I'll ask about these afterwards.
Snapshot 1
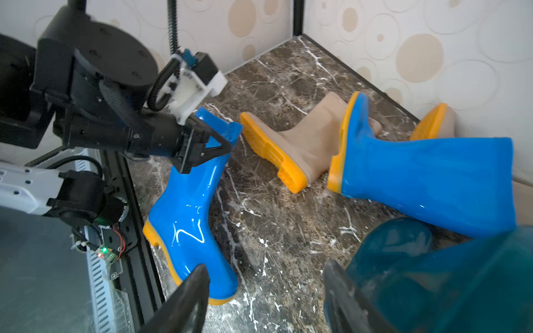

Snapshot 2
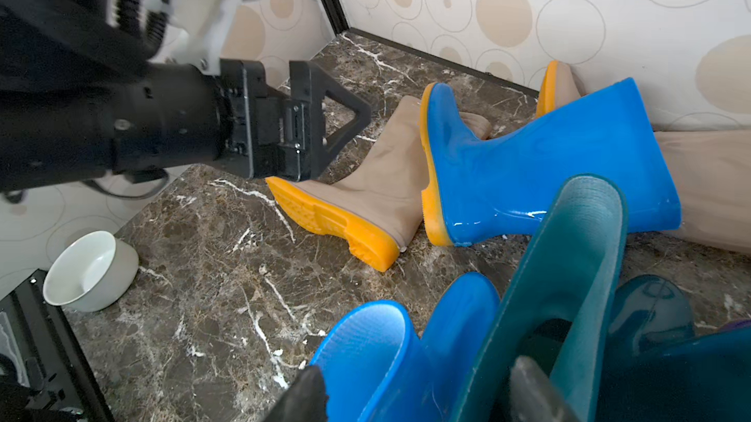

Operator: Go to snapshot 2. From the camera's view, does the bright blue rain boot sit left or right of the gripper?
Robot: right
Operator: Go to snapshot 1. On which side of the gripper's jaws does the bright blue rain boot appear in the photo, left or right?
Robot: left
